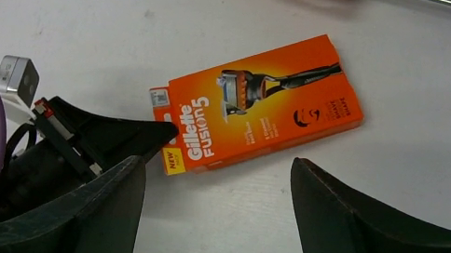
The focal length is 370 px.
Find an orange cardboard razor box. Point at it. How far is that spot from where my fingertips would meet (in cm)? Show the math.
Where the fingertips would meet: at (210, 159), depth ≈ 14.9 cm
Orange cardboard razor box: at (287, 96), depth ≈ 36.3 cm
Ahead = object depth − fingertip depth = 36.3 − 14.9 = 21.4 cm
Right of the fingertips ≈ 7.2 cm
Down from the fingertips ≈ -3.5 cm
Distance = √(ahead² + right² + down²) = √(21.4² + 7.2² + (-3.5)²) = 22.8 cm
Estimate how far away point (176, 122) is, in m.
0.374
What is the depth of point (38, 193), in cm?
30.4
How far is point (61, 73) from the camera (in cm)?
52.5
